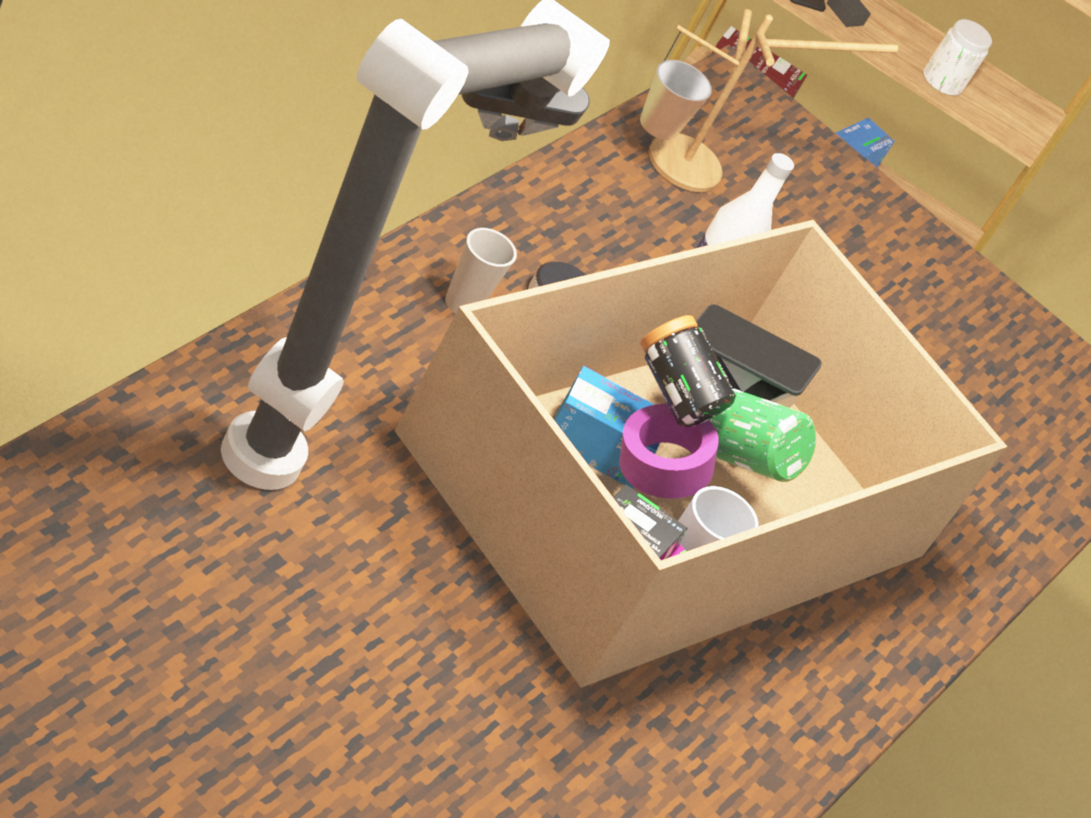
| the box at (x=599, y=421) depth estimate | 3.08 m |
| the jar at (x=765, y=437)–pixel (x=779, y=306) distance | 0.39 m |
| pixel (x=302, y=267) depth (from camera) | 4.24 m |
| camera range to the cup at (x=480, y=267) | 3.16 m |
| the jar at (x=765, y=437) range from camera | 3.00 m |
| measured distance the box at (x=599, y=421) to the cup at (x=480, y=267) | 0.25 m |
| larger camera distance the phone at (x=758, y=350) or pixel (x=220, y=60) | pixel (x=220, y=60) |
